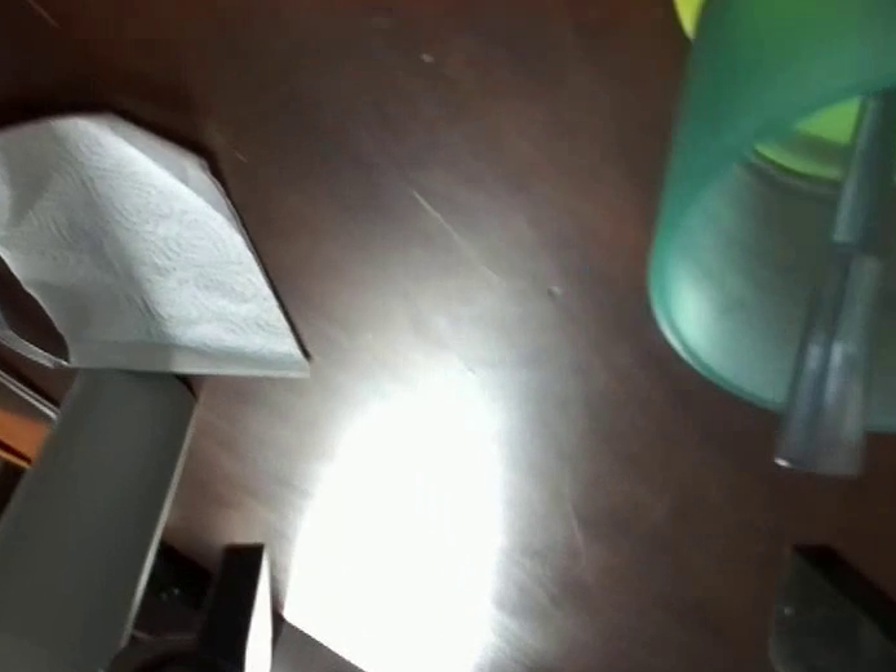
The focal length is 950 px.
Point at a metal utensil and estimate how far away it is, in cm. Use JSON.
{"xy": [839, 347], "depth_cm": 19.3}
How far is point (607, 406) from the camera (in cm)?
47.0
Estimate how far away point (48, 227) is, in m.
0.447
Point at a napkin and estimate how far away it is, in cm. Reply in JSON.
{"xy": [123, 244], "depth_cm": 44.5}
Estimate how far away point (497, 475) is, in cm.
55.9
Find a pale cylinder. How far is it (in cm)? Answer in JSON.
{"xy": [71, 541], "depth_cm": 49.4}
